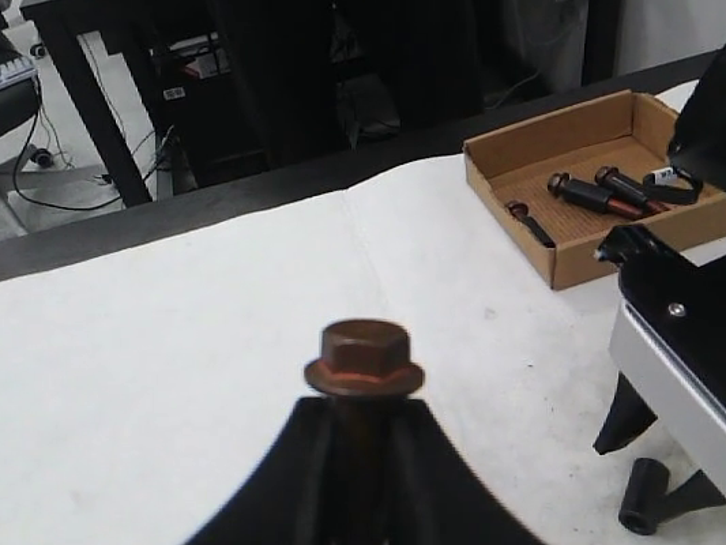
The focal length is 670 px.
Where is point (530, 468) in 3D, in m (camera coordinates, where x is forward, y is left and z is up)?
(0.366, -0.089, -0.104)

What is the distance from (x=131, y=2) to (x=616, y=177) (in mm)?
987

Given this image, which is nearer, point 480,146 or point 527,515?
point 527,515

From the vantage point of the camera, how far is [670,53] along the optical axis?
1299 millimetres

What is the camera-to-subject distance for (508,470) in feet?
1.20

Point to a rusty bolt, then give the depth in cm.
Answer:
(365, 359), 10.9 cm

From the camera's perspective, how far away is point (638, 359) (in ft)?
0.67

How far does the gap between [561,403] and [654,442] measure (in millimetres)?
51

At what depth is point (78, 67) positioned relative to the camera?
4.020ft

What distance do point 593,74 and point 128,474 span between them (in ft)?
4.59

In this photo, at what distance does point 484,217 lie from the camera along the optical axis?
52.7 centimetres

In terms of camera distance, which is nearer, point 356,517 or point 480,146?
point 356,517

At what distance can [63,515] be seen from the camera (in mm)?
385

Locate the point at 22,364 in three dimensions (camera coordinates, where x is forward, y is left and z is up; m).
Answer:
(0.483, 0.244, -0.066)

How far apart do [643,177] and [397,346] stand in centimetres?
48.0

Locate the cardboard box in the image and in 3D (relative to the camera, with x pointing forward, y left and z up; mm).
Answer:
[506, 210], at (483, -102, 45)

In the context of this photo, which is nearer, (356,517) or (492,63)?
(356,517)

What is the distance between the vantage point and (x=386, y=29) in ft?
3.05

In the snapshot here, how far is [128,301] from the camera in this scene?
51.8cm
